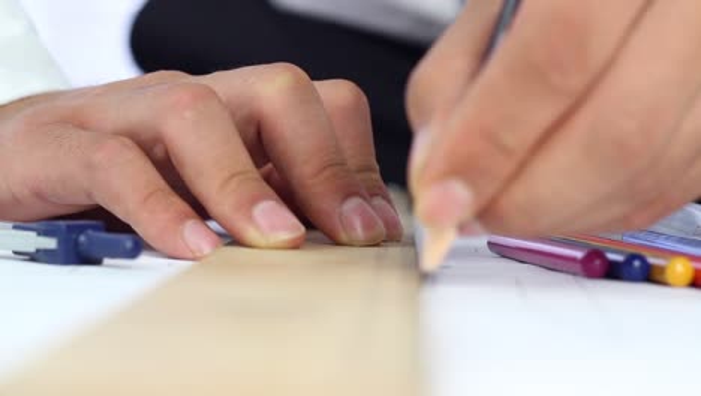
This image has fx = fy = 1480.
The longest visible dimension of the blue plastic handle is 0.026 meters.
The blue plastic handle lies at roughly 0.586 meters from the camera.
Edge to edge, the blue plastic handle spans 0.010 meters.
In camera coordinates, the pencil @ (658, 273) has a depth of 0.600 meters.
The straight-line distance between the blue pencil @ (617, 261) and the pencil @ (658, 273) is 0.017 meters.
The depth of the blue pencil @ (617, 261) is 0.598 meters.
